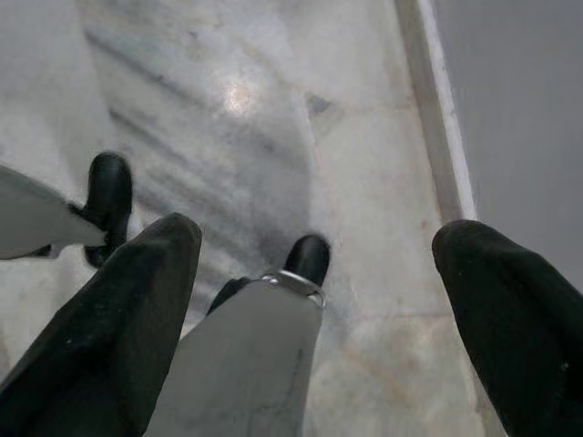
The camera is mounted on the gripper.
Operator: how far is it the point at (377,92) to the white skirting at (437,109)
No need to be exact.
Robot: Approximately 0.11 m.
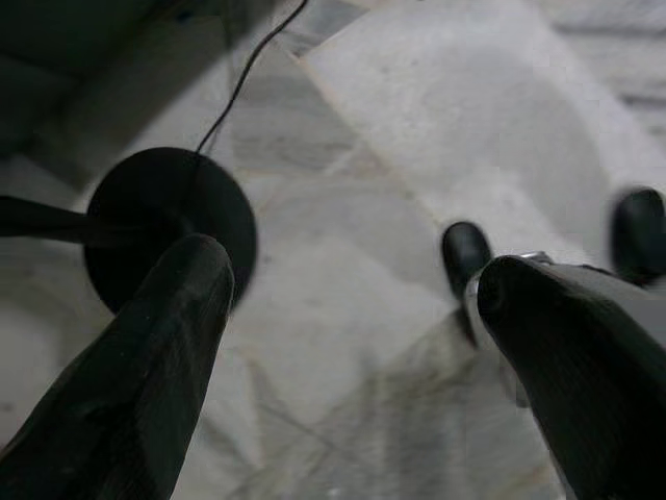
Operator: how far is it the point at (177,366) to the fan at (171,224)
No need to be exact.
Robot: Approximately 0.63 m.
